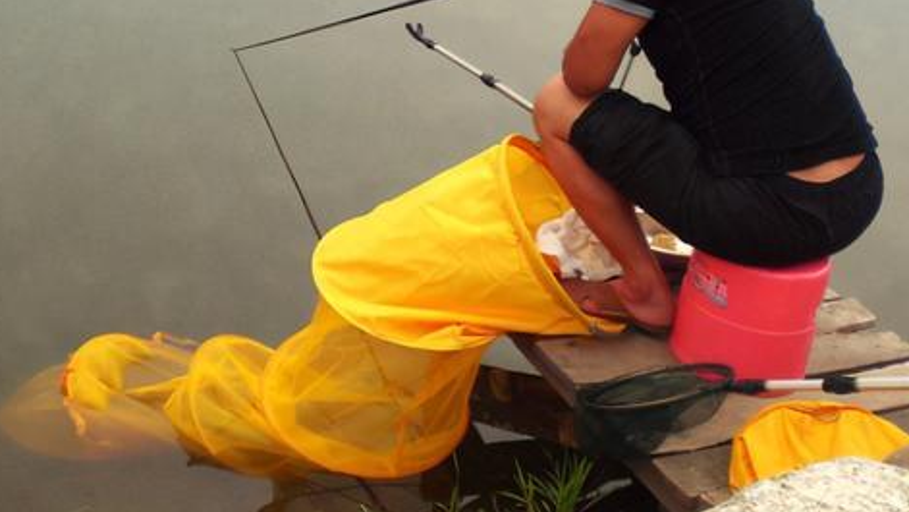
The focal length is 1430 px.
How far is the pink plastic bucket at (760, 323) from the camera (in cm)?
332.2
